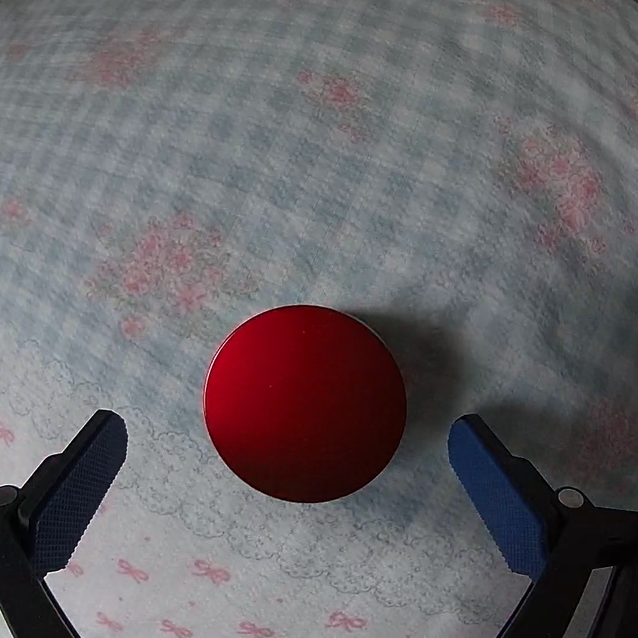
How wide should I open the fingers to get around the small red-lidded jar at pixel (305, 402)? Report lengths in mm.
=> 49 mm
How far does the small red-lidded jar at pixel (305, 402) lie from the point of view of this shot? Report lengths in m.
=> 0.087 m
